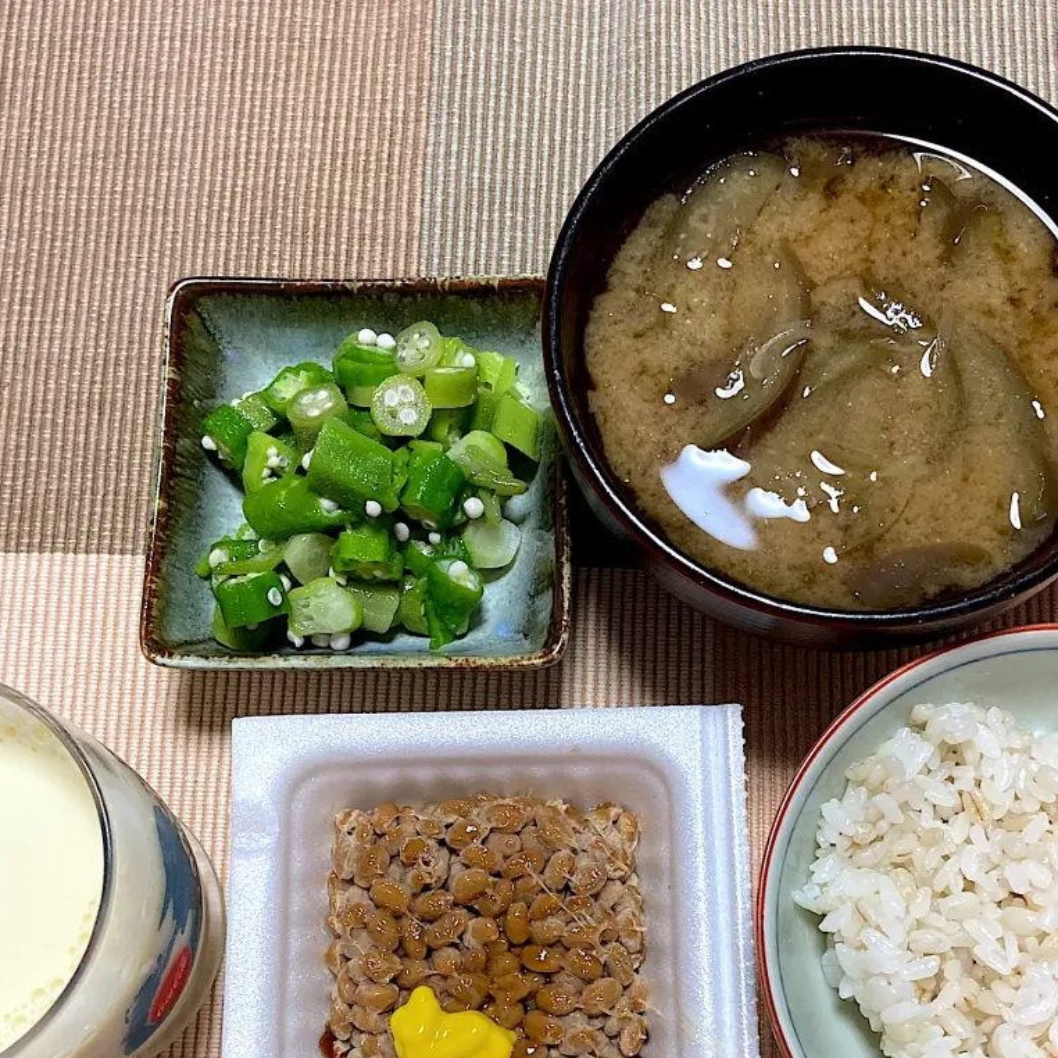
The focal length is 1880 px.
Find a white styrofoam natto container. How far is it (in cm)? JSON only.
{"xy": [675, 967], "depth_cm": 36.0}
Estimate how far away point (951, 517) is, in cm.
34.0
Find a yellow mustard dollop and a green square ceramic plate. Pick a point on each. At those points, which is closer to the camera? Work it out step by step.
Yellow mustard dollop: pixel (446, 1037), depth ≈ 34.5 cm
Green square ceramic plate: pixel (207, 494), depth ≈ 38.4 cm
Depths: 34.5 < 38.4
Answer: yellow mustard dollop
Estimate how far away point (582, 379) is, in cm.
34.5
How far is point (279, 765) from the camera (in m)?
0.36
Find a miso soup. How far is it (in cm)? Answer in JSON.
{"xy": [847, 374], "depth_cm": 34.4}
